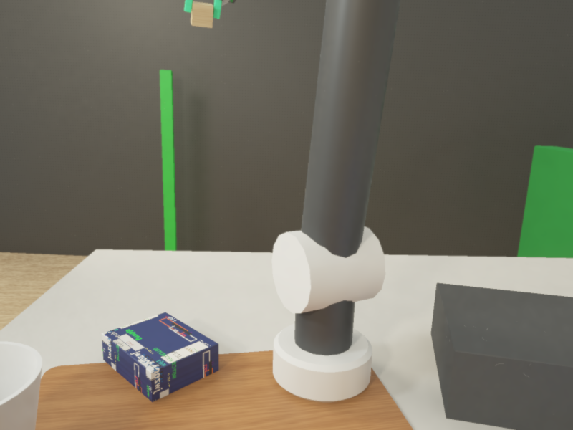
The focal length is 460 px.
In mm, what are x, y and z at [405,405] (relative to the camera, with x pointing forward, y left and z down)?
(393, -102, 163)

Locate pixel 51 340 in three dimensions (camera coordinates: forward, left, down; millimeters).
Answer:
(480, 246, 130)

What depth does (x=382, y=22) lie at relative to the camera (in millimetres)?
316

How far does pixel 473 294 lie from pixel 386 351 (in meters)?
0.107

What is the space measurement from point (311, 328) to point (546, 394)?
0.188 metres

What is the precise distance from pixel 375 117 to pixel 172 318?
0.931 ft

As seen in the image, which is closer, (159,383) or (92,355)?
(159,383)

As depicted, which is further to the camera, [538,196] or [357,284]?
[538,196]

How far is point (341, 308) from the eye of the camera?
15.27 inches

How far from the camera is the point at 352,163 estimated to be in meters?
0.347

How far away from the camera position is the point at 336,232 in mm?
365

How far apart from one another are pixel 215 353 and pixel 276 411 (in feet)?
0.266

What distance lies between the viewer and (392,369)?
447 mm

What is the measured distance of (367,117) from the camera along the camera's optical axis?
337 mm

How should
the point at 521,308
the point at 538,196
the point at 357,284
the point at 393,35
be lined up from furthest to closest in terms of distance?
1. the point at 538,196
2. the point at 521,308
3. the point at 357,284
4. the point at 393,35

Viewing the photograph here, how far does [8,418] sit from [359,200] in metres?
0.270

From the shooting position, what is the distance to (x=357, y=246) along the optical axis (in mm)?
380

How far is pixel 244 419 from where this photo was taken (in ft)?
1.195

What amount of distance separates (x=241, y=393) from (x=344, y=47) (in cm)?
29.2

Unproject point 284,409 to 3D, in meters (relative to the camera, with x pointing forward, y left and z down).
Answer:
(0.378, 0.001, 0.160)

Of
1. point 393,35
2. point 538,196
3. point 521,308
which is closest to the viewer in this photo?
point 393,35

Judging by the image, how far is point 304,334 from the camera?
399mm
